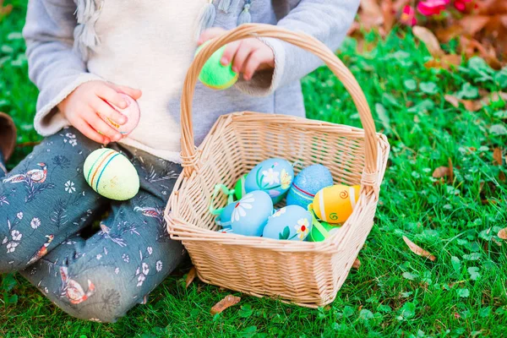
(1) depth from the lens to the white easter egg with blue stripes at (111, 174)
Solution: I'd estimate 86.3 centimeters.
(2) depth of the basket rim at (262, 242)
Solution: I'd estimate 77.6 centimeters.
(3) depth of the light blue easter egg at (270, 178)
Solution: I'd estimate 90.6 centimeters.
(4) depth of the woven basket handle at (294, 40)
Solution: I'd estimate 76.2 centimeters.
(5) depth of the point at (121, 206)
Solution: I'd estimate 89.1 centimeters.
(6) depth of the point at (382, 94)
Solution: I'd estimate 112.4 centimeters.
